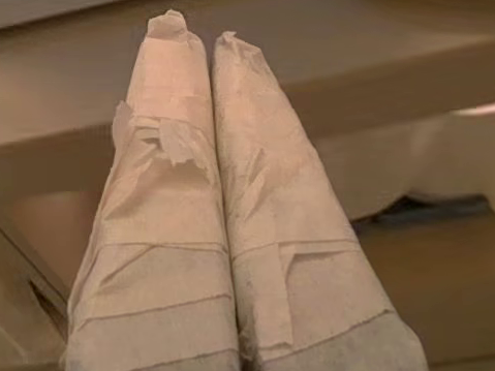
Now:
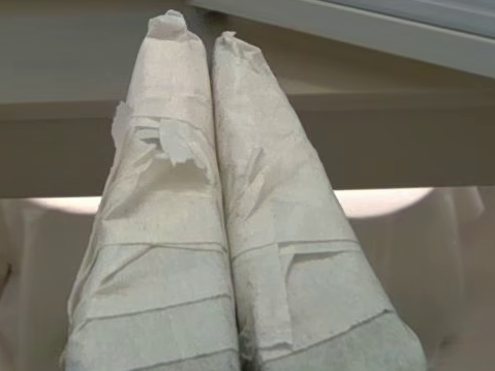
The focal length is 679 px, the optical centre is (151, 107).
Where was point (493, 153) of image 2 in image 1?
out of view
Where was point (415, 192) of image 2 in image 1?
out of view
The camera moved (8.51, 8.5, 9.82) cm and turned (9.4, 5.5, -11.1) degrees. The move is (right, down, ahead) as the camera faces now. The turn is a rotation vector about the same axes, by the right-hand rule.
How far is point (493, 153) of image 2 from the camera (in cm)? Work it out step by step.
Same point in image 1: out of view, so can't triangulate
Estimated depth ≈ 44.7 cm
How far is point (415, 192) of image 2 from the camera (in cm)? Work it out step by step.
Same point in image 1: out of view, so can't triangulate
Estimated depth ≈ 65.8 cm
